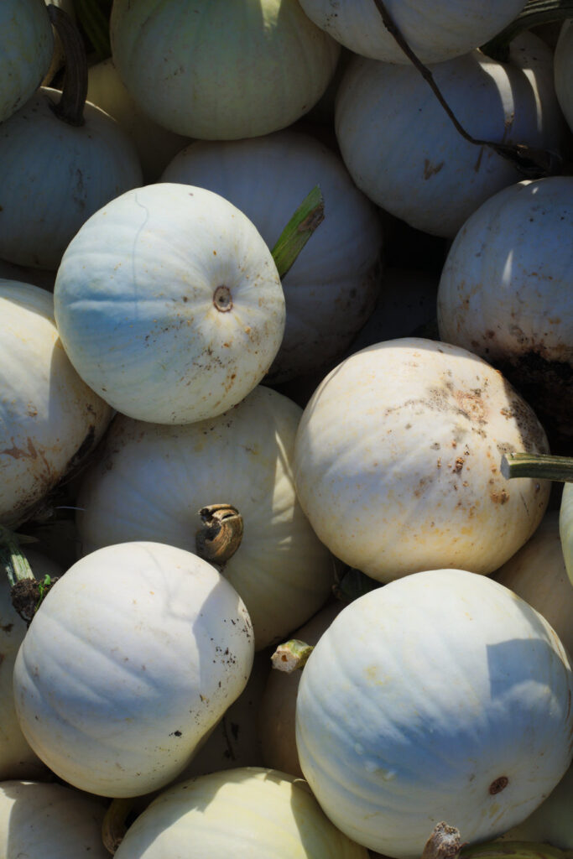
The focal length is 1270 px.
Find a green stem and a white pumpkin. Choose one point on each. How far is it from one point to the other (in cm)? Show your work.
Green stem: at (298, 231), depth ≈ 103.4 cm
White pumpkin: at (201, 478), depth ≈ 103.4 cm
Gap in the image plane ≈ 21.6 cm
Depth gap = 103.4 − 103.4 = 0.0 cm
Total distance = √(gap in the image plane² + depth gap²) = √(21.6² + 0.0²) = 21.6 cm
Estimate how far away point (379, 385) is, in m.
0.987
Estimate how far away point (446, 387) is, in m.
0.987
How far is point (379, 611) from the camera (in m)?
0.904
